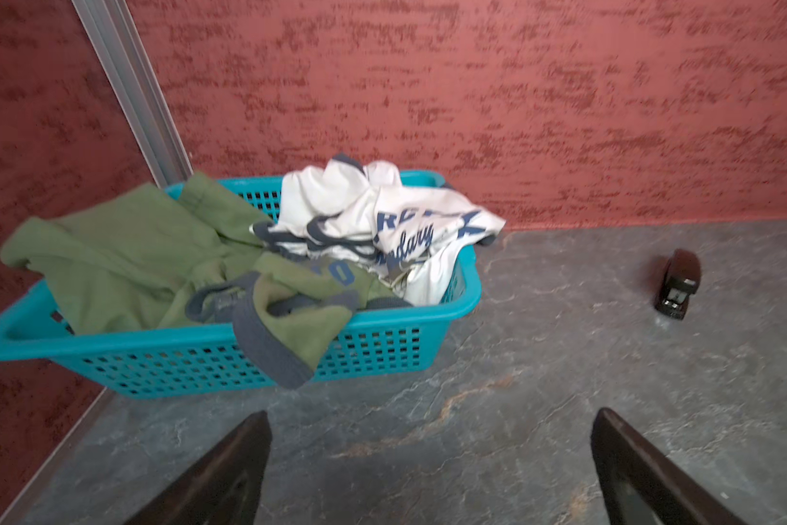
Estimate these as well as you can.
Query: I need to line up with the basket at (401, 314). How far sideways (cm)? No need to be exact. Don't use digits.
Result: left: two centimetres
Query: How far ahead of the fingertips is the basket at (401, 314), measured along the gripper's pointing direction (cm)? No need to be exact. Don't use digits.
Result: twelve centimetres
